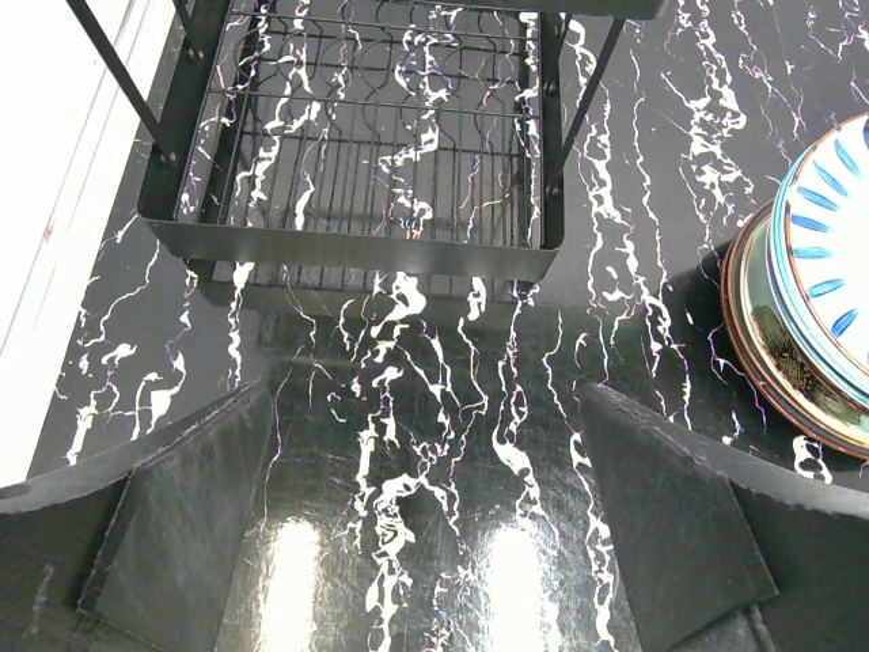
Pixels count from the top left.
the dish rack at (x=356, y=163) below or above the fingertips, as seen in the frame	above
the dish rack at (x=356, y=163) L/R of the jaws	left
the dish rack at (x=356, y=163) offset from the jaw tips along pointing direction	0.311 m
